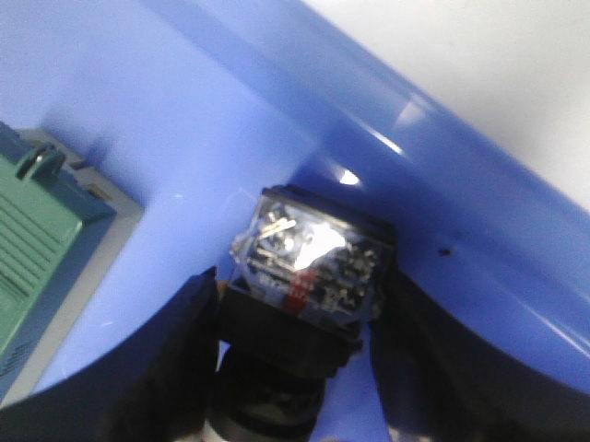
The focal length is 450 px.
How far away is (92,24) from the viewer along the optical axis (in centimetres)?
14.1

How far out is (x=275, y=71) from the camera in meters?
0.112

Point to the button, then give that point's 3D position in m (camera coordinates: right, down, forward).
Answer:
(310, 277), at (0.003, 0.018, 0.104)

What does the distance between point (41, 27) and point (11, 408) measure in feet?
0.410

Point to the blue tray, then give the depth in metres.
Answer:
(479, 239), 0.108 metres

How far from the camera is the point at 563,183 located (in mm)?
120

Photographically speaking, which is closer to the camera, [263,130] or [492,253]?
[492,253]

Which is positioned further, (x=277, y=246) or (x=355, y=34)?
(x=355, y=34)

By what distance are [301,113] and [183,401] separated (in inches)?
2.89

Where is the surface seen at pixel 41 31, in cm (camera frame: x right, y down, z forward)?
(-8.1, -5.4, 14.5)

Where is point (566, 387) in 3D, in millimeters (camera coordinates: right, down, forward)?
(41, 28, 68)

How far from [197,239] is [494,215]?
3.40 inches

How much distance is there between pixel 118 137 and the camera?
0.470ft

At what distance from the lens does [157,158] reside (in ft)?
0.464

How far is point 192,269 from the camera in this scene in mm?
143

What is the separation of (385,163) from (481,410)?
6.1 cm

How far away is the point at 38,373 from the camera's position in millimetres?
155

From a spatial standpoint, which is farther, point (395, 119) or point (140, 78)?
point (140, 78)

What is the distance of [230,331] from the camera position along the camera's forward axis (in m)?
0.107
